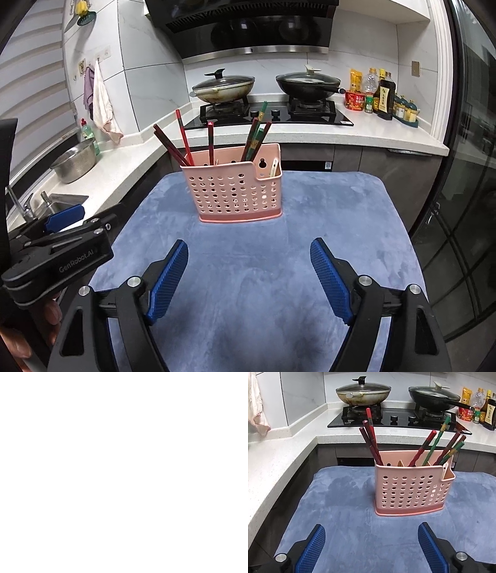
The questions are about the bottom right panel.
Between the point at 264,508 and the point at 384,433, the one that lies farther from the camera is the point at 384,433.
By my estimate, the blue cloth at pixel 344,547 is 31.0 cm from the camera.
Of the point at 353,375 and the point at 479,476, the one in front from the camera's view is the point at 479,476.
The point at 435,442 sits 33.9 cm from the camera.
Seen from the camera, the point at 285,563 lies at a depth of 6.1 cm.
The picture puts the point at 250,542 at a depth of 26.7 cm.
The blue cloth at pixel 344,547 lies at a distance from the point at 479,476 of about 52.7 cm.
